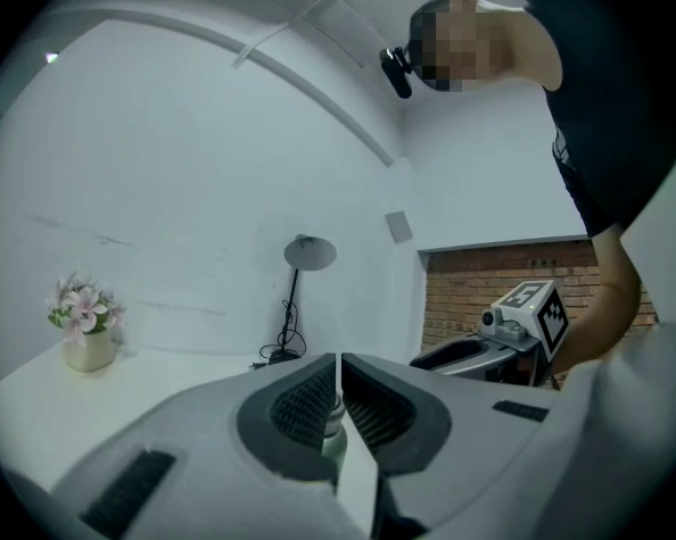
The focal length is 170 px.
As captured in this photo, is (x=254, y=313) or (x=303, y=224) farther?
(x=303, y=224)

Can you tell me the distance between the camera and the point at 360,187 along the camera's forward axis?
3.322 ft

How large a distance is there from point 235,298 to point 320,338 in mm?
408

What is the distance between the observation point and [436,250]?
3.560 feet

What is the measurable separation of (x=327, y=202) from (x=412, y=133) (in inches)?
56.80

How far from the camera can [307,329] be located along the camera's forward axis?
0.70 meters

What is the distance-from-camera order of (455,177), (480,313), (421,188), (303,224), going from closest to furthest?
(303,224)
(480,313)
(455,177)
(421,188)

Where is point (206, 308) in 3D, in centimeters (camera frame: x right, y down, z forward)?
(-40.6, 12.0, 44.7)

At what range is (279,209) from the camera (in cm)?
64.0

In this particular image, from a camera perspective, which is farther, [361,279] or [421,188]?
[421,188]

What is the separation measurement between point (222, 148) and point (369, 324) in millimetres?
1106

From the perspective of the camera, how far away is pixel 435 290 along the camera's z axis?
3.715 feet

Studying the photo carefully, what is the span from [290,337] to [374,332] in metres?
0.58

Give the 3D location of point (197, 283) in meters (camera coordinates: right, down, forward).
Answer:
(-0.426, 0.041, 0.434)

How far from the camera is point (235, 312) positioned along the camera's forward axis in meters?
0.51

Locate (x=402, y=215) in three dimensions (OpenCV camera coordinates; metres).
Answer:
(0.437, -0.373, 1.098)

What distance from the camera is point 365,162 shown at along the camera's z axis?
42.67 inches

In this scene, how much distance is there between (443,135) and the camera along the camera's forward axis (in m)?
1.12

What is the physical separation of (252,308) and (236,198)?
39.2cm

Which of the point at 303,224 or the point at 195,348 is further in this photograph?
the point at 303,224

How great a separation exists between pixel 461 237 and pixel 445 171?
56.6 cm

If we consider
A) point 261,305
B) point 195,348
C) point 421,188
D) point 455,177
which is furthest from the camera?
point 421,188

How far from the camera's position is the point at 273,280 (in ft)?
2.00
